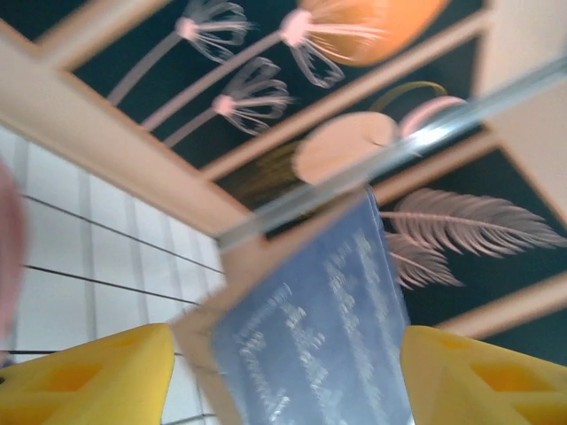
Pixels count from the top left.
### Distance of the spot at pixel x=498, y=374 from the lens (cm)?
About 7.2 centimetres.

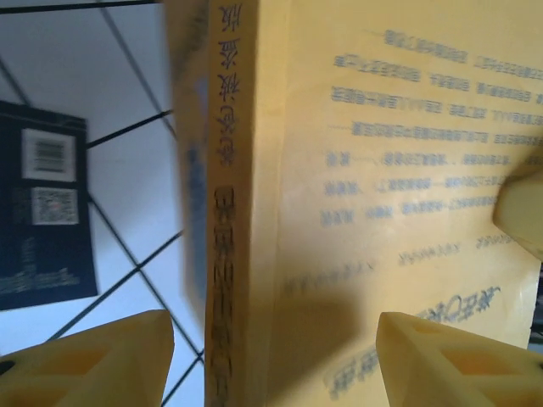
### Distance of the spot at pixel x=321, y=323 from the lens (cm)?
About 9.0 centimetres.

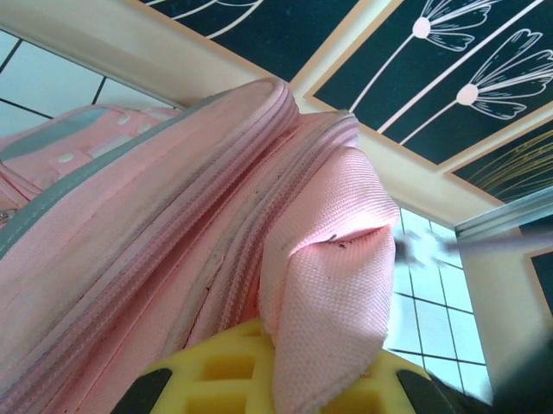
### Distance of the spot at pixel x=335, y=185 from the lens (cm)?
About 8.4 centimetres.

